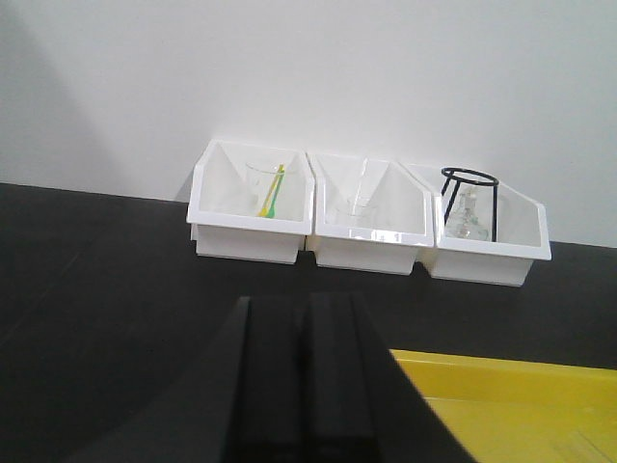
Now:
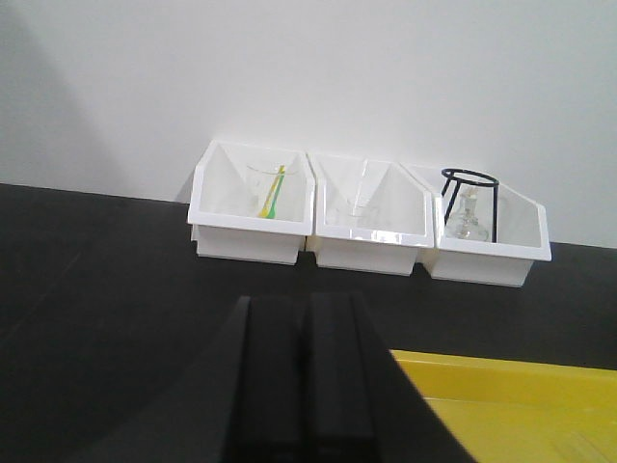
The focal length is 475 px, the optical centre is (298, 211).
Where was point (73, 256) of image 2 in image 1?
[72, 255]
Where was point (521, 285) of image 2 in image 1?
[520, 284]
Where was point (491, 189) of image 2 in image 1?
[490, 188]
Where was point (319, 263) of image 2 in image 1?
[319, 263]
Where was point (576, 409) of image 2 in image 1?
[576, 409]
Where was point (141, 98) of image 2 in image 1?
[140, 98]
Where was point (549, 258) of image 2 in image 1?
[548, 257]
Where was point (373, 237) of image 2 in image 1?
[373, 237]
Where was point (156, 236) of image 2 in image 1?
[155, 236]
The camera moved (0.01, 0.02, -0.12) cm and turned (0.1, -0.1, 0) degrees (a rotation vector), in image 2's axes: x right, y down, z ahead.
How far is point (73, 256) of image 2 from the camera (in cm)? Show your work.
Match in image 1: (72, 255)
Lens distortion: small
Corrected for the turn = (72, 255) rotated by (-0.1, 0.1, 0) degrees = (73, 256)
Shift in x = 73 - 73 = 0 px, too small to triangulate
Depth ≈ 57.6 cm
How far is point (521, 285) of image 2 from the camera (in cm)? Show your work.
Match in image 1: (520, 284)
Lens distortion: small
Corrected for the turn = (520, 284) rotated by (-0.1, 0.1, 0) degrees = (521, 285)
Shift in x = 521 - 521 = 0 px, too small to triangulate
Depth ≈ 66.7 cm
